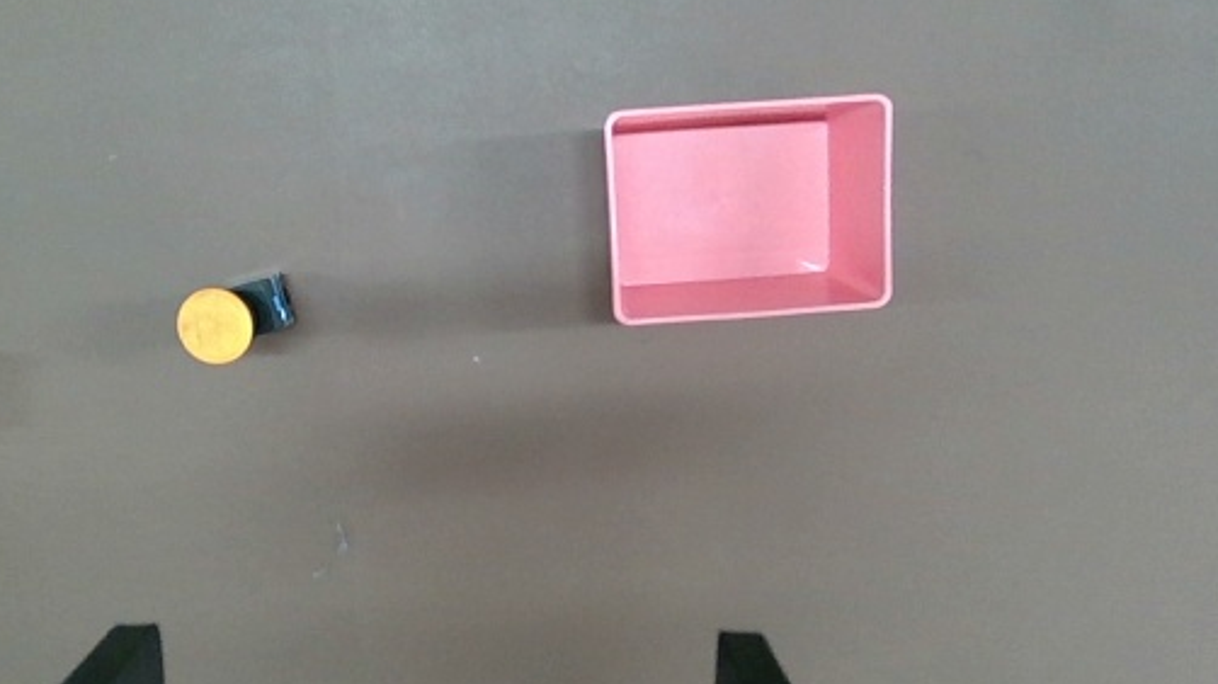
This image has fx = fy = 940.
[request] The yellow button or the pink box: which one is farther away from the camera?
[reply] pink box
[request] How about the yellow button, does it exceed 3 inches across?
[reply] No
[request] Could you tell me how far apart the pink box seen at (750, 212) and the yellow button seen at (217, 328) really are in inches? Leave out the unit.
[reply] 12.0
